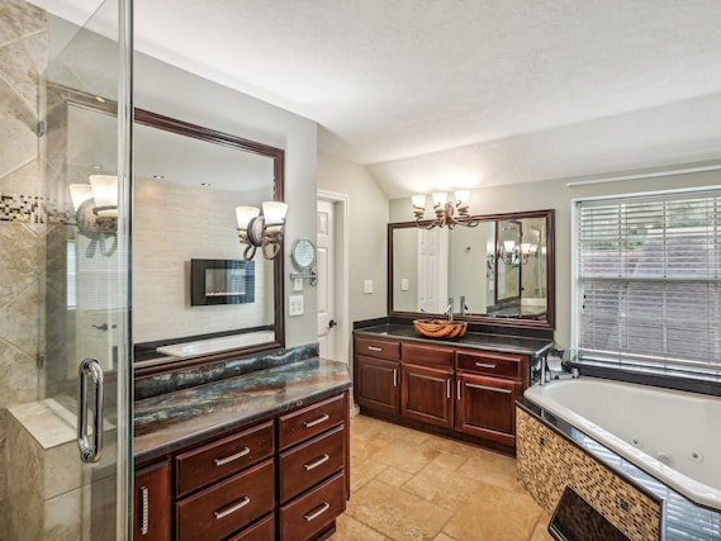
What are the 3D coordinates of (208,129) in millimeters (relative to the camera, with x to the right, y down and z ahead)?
(-809, -751, 2128)

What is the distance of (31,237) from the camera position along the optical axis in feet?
5.07

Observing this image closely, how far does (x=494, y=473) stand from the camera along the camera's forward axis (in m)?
2.73

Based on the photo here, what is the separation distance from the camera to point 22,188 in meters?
1.52

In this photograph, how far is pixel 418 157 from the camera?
11.7 ft

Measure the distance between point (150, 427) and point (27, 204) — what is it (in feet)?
3.18

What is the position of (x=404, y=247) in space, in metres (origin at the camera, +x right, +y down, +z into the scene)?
(0.47, -0.24, 4.10)

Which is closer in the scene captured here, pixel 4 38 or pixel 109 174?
pixel 109 174

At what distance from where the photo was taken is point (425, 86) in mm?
2237

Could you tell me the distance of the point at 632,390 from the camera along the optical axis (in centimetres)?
270

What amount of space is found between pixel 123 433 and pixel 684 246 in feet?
11.7

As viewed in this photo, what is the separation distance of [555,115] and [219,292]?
2.42 meters

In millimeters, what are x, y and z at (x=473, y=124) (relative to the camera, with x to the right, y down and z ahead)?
(812, -1046, 2812)

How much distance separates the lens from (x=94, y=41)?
4.30ft

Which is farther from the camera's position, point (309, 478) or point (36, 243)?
point (309, 478)

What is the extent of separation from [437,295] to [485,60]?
7.79ft

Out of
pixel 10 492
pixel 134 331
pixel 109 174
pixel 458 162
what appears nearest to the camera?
pixel 109 174

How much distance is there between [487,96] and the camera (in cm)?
235

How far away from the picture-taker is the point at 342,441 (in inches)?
82.2

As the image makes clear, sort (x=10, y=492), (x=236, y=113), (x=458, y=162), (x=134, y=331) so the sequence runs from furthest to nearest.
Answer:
(x=458, y=162)
(x=236, y=113)
(x=134, y=331)
(x=10, y=492)

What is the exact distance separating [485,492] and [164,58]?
3.04 m

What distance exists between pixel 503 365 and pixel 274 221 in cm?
198

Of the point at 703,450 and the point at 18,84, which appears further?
the point at 703,450
